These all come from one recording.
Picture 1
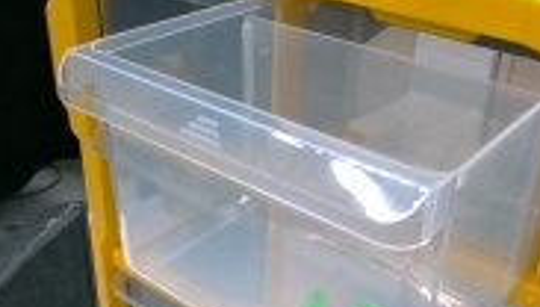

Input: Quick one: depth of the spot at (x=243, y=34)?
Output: Roughly 237 millimetres from the viewpoint.
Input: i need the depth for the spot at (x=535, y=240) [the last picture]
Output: Close to 217 millimetres.
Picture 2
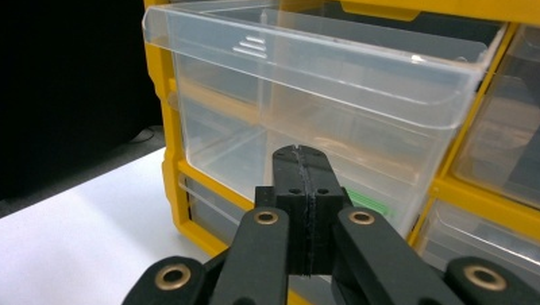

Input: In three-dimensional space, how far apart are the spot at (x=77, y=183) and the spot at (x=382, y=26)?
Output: Somewhere around 1514 millimetres.
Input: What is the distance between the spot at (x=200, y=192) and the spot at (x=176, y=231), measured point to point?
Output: approx 114 millimetres
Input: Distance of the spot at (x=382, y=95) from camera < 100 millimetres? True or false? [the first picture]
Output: false
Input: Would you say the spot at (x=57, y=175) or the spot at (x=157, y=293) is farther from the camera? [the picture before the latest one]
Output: The spot at (x=57, y=175) is further.
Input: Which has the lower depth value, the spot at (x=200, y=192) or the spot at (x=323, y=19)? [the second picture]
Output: The closer one is the spot at (x=323, y=19).
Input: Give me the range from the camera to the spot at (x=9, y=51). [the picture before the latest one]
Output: Estimated at 1452 millimetres.
